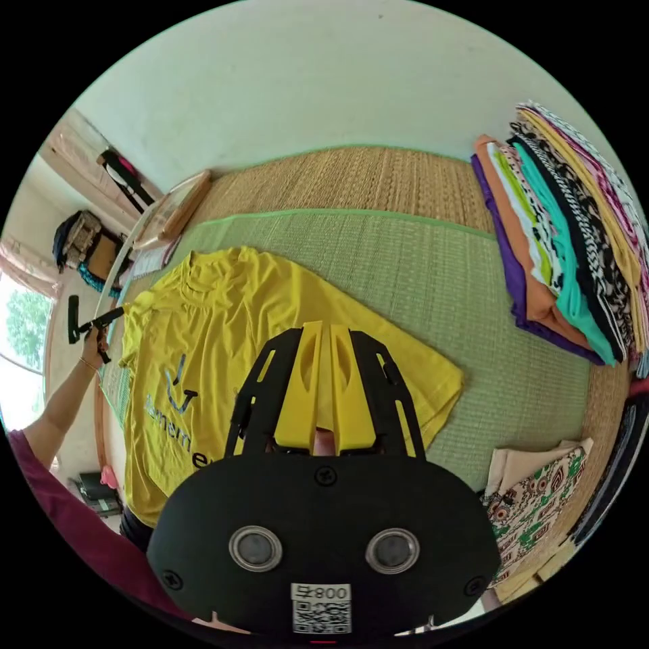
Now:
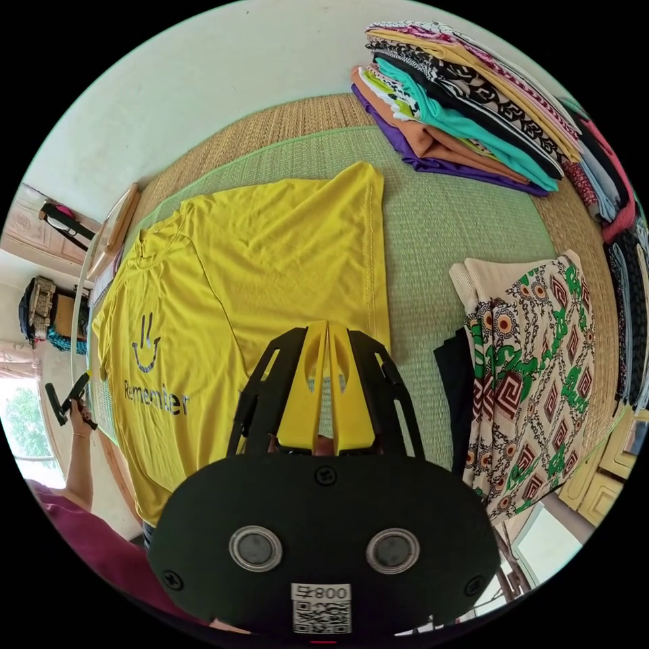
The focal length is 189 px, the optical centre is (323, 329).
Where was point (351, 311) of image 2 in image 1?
hidden
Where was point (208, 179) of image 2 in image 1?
[295, 217]
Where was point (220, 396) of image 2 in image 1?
hidden
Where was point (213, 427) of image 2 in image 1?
hidden
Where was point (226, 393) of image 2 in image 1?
hidden
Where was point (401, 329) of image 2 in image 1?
hidden
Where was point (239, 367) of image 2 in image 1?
hidden
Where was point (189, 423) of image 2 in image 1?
hidden
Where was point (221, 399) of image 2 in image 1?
hidden
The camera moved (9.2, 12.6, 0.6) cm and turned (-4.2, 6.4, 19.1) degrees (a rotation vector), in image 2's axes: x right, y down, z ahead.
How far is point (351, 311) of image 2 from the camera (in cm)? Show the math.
Same point in image 1: hidden, so can't triangulate
Depth ≈ 19.6 cm
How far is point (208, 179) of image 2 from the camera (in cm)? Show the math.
Same point in image 1: (295, 217)
Lens distortion: too large to triangulate
Depth ≈ 28.6 cm
